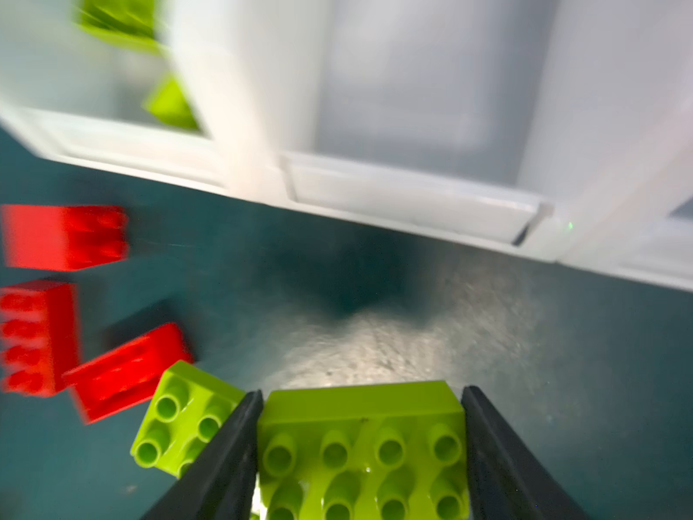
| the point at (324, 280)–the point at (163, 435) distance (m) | 0.09 |
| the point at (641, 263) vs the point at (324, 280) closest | point at (641, 263) |
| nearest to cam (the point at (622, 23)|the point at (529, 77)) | point at (622, 23) |
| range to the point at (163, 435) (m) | 0.11 |
